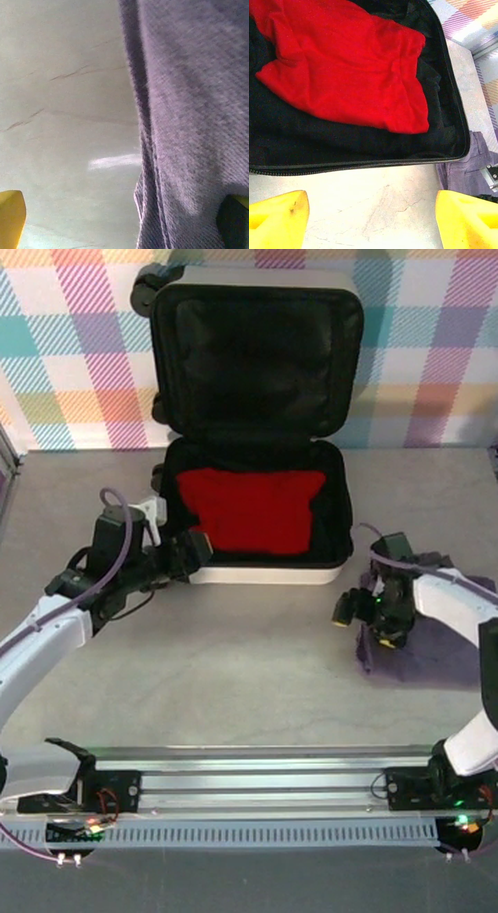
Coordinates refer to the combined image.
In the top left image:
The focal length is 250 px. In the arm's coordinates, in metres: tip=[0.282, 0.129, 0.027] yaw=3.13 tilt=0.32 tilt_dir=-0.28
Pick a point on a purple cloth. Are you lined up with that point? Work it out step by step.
Purple cloth: pixel (224, 76)
Spot straight below the gripper: (136, 181)
Offset right in the picture ≈ 0.029 m
Offset up in the picture ≈ 0.050 m
Picture right, in the arm's axes = (cos(yaw), sin(yaw)) = (cos(3.13), sin(3.13)) = (-1.000, 0.012)
Picture up, in the arm's axes = (-sin(yaw), cos(yaw)) = (-0.012, -1.000)
Move = offset right * picture right + offset up * picture up = 0.029 * (-1.000, 0.012) + 0.050 * (-0.012, -1.000) = (-0.030, -0.050) m
Goal = tip + move = (0.282, 0.129) + (-0.030, -0.050) = (0.252, 0.079) m
Length of the move = sqrt((-0.030)^2 + (-0.050)^2) = 0.058 m
Lined up (within 0.02 m)? 0.058 >= 0.02, so no
